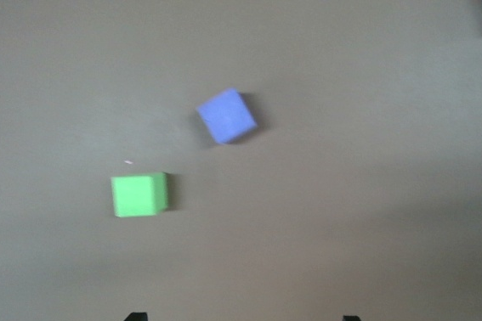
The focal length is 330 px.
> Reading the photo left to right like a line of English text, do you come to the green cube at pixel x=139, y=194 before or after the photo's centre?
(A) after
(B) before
B
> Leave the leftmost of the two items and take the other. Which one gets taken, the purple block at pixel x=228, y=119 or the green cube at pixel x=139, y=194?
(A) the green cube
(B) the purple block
B
